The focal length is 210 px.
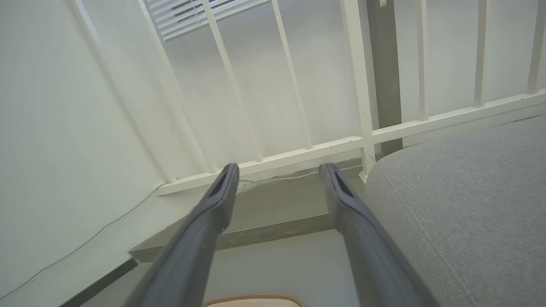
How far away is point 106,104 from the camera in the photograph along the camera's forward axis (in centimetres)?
72.1

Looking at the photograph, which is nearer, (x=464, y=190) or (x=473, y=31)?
(x=464, y=190)

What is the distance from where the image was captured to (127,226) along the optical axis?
812 mm

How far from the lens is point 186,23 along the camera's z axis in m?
0.74

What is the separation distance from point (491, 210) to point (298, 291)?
0.49 meters

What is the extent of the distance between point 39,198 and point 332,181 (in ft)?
3.12

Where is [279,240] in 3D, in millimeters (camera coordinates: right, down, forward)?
(26, 318, 749)

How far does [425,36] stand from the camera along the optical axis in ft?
1.98

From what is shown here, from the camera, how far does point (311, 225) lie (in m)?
0.72

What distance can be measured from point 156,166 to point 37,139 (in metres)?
0.36

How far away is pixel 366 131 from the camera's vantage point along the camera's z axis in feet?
2.36

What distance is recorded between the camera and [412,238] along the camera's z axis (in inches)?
11.48

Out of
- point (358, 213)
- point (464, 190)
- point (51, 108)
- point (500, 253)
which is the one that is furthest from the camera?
point (51, 108)

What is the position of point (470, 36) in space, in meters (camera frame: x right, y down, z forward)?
(0.649, -0.378, 0.652)

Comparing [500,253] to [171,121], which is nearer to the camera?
[500,253]

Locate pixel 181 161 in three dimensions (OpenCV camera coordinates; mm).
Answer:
(-394, 40, 909)

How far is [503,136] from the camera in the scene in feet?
1.13

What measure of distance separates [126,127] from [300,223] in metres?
0.73

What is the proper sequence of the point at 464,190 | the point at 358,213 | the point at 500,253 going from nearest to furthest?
the point at 358,213
the point at 500,253
the point at 464,190

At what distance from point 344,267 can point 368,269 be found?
24.72 inches

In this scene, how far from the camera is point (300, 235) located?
74.3cm

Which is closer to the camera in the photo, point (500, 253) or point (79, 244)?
point (500, 253)

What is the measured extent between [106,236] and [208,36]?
86.4 centimetres
